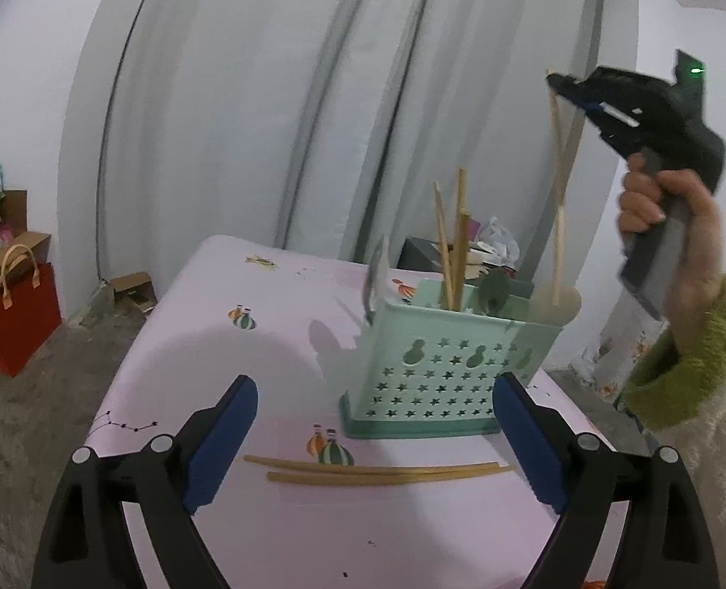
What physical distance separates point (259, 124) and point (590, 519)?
1127 mm

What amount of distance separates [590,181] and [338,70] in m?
1.20

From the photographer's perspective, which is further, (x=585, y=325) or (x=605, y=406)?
(x=585, y=325)

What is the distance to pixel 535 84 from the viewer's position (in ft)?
3.68

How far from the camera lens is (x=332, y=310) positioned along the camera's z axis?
0.49 metres

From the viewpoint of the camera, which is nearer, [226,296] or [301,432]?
[301,432]

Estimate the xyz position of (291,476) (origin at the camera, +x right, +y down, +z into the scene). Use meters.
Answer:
(-0.058, 0.144, 0.222)

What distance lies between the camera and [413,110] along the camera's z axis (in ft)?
3.29

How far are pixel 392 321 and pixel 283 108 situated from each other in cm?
96.9

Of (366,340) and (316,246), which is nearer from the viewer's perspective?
(366,340)

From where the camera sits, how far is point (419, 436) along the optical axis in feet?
0.96

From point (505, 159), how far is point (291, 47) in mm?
1057

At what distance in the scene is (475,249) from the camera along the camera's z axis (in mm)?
1361

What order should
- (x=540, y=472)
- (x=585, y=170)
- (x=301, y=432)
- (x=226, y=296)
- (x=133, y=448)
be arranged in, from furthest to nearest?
(x=585, y=170)
(x=226, y=296)
(x=301, y=432)
(x=133, y=448)
(x=540, y=472)

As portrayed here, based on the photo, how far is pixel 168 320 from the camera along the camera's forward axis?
0.35 meters

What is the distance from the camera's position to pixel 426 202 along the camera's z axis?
4.459 feet

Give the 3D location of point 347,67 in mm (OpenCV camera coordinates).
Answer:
(-59, -757, 877)

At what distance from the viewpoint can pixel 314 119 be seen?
976 millimetres

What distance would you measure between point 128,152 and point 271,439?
3.927 ft

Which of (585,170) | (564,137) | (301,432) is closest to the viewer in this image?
(301,432)

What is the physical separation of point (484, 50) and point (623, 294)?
142.4 cm

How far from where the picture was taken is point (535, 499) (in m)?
0.23

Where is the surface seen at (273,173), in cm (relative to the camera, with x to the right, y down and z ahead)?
(-30.2, -40.3, 99.1)
